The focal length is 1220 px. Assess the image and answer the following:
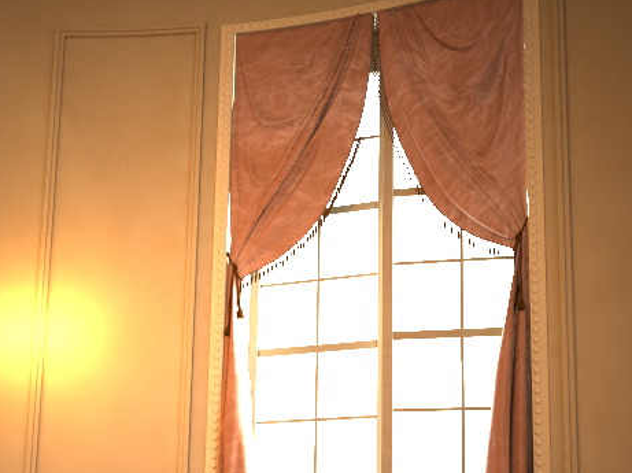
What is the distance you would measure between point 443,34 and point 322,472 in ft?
6.21

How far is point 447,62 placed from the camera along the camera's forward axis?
17.0 feet

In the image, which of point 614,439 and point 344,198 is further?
point 344,198

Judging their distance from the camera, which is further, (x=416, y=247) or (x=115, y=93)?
(x=115, y=93)

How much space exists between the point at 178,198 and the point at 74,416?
106cm

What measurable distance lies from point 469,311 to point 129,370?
1.45 metres

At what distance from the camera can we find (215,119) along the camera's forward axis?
5.48 m

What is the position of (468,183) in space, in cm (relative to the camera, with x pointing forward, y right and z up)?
(496, 60, 21)

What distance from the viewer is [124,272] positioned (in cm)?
530

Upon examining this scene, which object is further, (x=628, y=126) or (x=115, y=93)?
(x=115, y=93)

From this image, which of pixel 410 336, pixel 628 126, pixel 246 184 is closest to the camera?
pixel 628 126

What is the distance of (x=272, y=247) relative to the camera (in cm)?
523

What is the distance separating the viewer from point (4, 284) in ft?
17.3

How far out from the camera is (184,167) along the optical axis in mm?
5429

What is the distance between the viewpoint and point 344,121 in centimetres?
530

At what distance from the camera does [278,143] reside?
5.33 metres

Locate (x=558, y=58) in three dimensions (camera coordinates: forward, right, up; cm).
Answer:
(488, 93, 68)

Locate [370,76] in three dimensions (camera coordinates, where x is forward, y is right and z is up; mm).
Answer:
(5350, 231, 681)

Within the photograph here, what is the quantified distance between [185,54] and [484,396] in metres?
2.07

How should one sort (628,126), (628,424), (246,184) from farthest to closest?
(246,184), (628,126), (628,424)

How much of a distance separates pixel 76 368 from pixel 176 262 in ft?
2.07

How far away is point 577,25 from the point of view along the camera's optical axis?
193 inches

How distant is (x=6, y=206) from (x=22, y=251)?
225 millimetres
